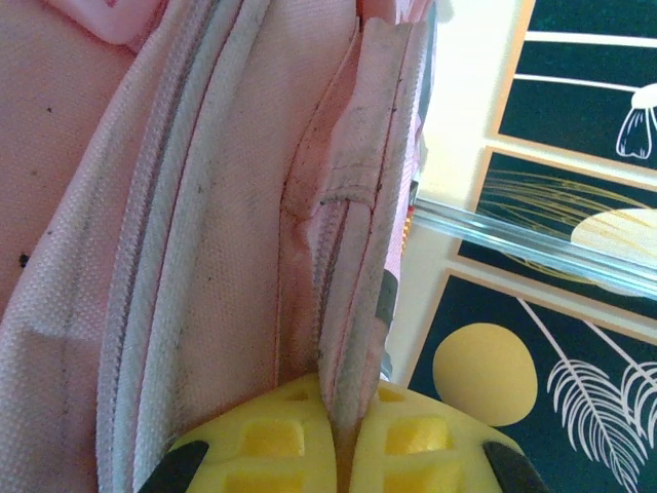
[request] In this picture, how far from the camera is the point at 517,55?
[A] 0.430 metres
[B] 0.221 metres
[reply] A
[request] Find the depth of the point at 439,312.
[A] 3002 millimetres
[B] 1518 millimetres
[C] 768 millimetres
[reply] C
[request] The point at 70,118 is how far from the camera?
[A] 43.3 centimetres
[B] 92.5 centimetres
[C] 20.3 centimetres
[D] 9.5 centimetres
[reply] D
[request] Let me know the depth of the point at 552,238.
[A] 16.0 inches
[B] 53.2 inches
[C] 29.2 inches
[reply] C
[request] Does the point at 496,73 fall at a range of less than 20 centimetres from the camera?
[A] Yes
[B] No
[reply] B
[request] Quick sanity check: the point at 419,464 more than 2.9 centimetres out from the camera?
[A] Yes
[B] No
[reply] A
